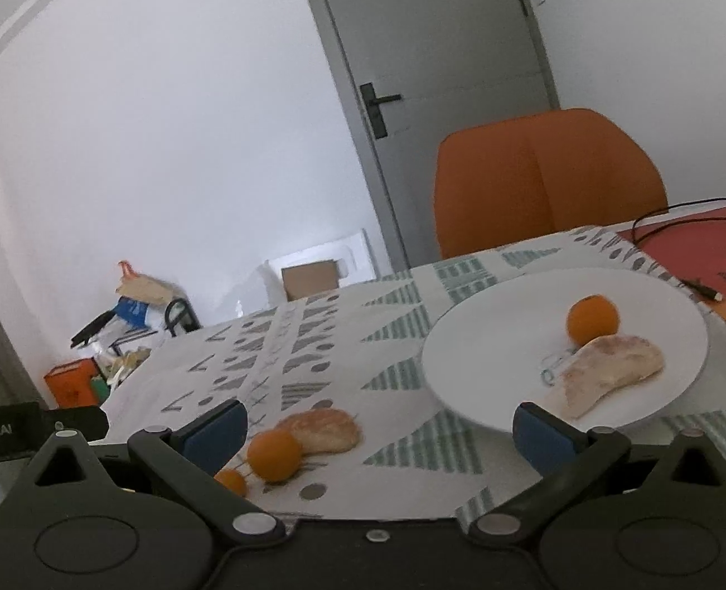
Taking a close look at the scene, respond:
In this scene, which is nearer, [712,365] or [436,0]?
[712,365]

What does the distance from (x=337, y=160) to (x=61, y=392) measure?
2204mm

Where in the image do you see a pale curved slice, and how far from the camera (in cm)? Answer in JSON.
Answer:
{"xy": [611, 371], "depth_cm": 23.4}

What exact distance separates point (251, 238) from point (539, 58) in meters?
1.502

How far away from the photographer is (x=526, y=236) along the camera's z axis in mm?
748

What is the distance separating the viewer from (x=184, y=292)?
1.957 meters

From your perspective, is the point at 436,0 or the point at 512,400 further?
the point at 436,0

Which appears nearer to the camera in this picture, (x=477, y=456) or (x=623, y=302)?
(x=477, y=456)

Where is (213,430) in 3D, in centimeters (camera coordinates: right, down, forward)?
(-4.3, 3.8, 10.9)

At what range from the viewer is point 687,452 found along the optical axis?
63 mm

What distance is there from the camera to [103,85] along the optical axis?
157.8cm

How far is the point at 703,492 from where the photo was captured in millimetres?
49

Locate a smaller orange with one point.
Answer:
(232, 482)

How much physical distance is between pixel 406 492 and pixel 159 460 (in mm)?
191

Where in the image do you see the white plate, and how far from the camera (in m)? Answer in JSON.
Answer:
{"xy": [477, 348], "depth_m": 0.316}

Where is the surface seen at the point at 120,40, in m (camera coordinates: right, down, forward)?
(-1.192, -1.240, 1.492)

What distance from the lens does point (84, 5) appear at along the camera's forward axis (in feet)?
4.594

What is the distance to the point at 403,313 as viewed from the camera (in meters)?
0.446

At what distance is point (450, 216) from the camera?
72.3cm

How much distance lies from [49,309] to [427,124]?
2.394 metres
